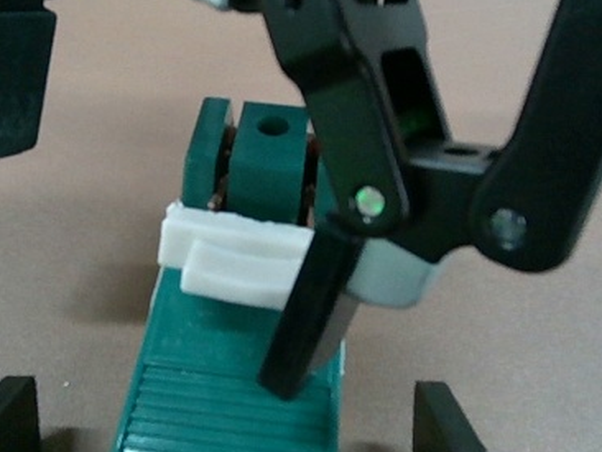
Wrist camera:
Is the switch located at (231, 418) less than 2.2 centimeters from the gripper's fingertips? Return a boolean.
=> false
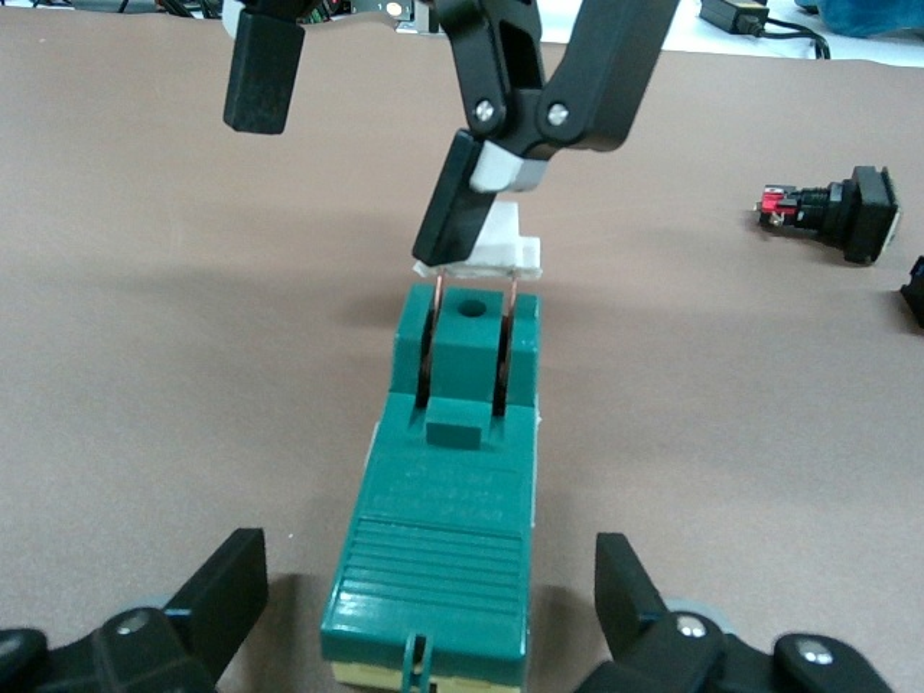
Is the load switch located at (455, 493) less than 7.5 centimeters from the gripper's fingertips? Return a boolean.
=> true
